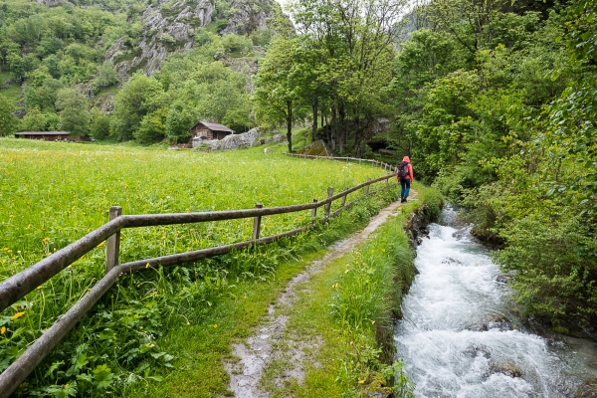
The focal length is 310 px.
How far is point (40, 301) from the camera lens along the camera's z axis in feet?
11.8

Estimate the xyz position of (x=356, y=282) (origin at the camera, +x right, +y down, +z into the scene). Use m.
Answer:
(1.18, 1.69, 6.36)

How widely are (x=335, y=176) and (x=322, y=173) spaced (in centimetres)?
131

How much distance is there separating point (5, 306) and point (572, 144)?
24.9 feet

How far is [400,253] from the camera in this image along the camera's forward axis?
916cm

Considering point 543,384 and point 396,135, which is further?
point 396,135

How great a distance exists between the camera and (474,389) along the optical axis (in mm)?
5309

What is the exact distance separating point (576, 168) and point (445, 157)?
1836 centimetres

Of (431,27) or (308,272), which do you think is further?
(431,27)

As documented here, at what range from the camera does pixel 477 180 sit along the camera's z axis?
19609 mm

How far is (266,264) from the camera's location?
23.7 ft

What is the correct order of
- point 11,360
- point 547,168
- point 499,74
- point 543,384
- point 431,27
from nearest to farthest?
point 11,360
point 543,384
point 547,168
point 499,74
point 431,27

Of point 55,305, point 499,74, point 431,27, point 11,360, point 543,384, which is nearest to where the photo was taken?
point 11,360

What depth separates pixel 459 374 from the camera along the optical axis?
5621 mm

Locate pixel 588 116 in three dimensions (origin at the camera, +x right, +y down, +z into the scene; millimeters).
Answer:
(4806, -1360, 5191)

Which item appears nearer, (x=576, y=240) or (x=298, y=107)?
(x=576, y=240)

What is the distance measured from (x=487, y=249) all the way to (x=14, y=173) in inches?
714

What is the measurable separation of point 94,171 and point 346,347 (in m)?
13.3

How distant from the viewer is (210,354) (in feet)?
13.6

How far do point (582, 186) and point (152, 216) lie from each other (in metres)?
7.00

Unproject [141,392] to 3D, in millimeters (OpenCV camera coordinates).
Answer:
(-1666, 2057, 3330)

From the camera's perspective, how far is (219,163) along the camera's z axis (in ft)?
75.2

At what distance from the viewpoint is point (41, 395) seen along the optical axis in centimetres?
280
